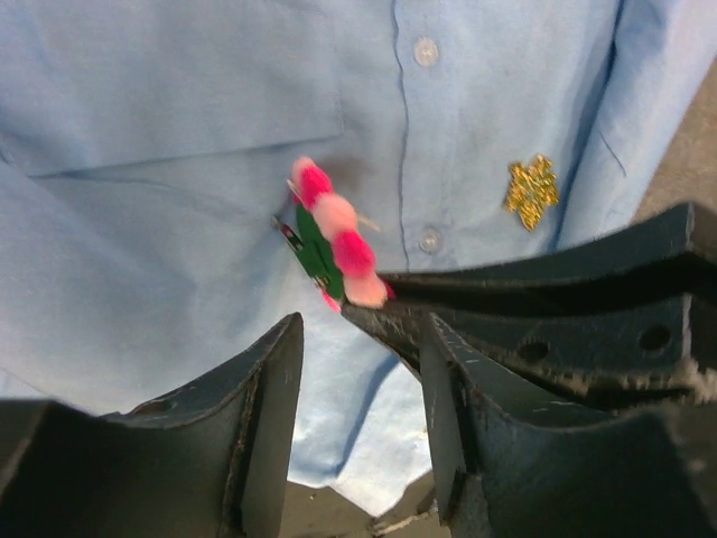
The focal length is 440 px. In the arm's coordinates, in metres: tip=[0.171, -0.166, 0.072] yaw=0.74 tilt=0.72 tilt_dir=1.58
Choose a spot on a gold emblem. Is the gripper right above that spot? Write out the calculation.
Gold emblem: pixel (529, 188)
Spot straight below the gripper: (294, 271)
Offset right in the image ≈ 0.148 m
Offset up in the image ≈ 0.023 m
Image right, in the arm's axes = (cos(yaw), sin(yaw)) = (cos(0.74), sin(0.74)) = (0.738, 0.674)
Image up, in the arm's axes = (-sin(yaw), cos(yaw)) = (-0.674, 0.738)
Move = offset right × image right + offset up × image up = 0.148 × (0.738, 0.674) + 0.023 × (-0.674, 0.738) = (0.094, 0.117) m
Target = tip + move = (0.171, -0.166) + (0.094, 0.117) = (0.265, -0.049) m
Distance to move = √(0.094² + 0.117²) = 0.150 m
Lined up (within 0.02 m)? 0.150 ≥ 0.02, so no
